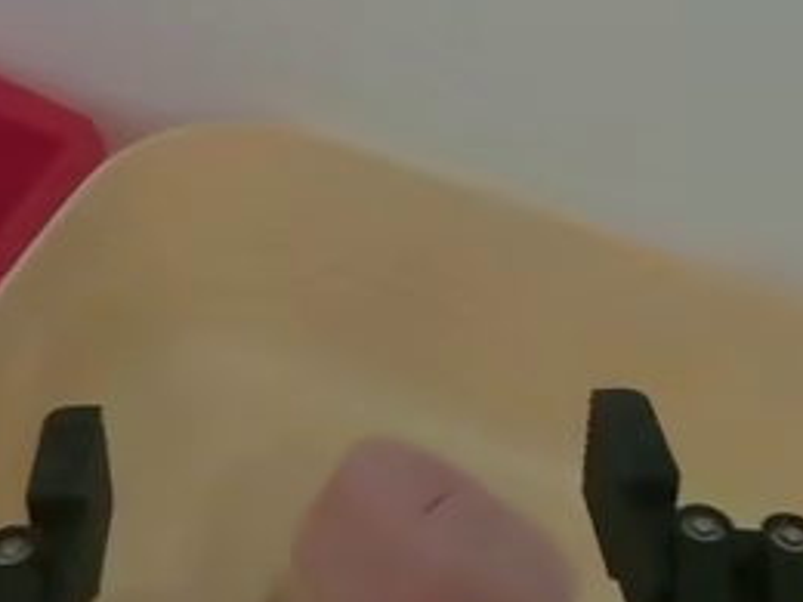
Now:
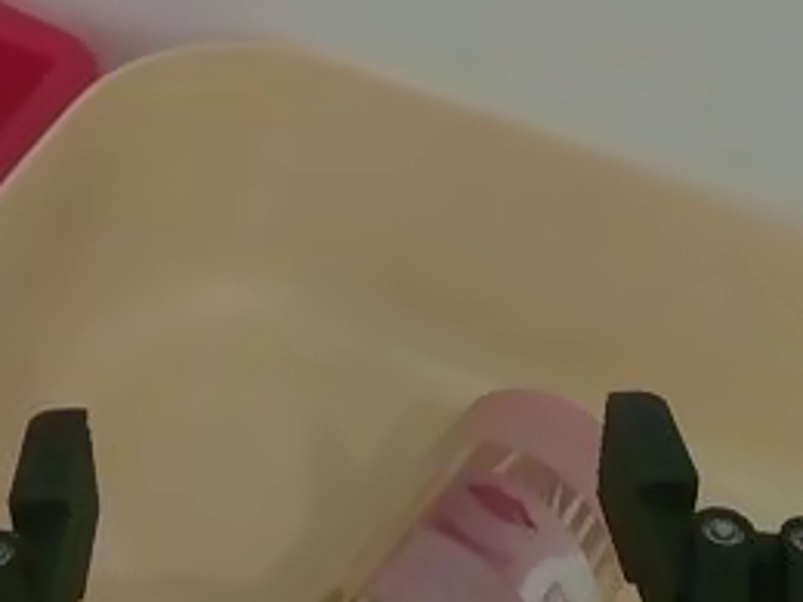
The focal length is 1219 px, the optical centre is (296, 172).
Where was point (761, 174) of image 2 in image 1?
[743, 239]
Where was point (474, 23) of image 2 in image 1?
[465, 98]
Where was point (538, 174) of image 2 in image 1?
[530, 241]
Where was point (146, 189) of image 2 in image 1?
[156, 260]
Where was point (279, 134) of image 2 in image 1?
[282, 205]
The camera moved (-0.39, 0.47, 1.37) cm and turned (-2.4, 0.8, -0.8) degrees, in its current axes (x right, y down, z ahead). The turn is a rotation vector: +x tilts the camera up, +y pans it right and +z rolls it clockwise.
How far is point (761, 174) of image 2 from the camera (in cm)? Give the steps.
Same point in image 1: (743, 239)
Lens distortion: small
Without the rotation = (743, 239) rotated by (2.4, -0.8, 0.8) degrees = (723, 194)
Shift in x = 723 - 761 = -38 px
Pixels from centre = 723 - 296 = 427 px
Depth = (focal length · move right - pixels from centre · move ahead) / shift = (1219 · (-0.39) - 427 · 1.37) / (-38) = (-475.41 - 584.99) / (-38) = -1060.4 / (-38) = 27.9 cm
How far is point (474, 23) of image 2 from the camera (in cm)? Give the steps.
Same point in image 1: (465, 98)
Lens distortion: small
Without the rotation = (465, 98) rotated by (2.4, -0.8, 0.8) degrees = (450, 49)
Shift in y = 49 - 23 = 26 px
Pixels from centre = 49 - 172 = -123 px
Depth = (focal length · move down - pixels from centre · move ahead) / shift = (1219 · 0.47 - (-123) · 1.37) / 26 = (572.93 - (-168.51)) / 26 = 741.44 / 26 = 28.5 cm
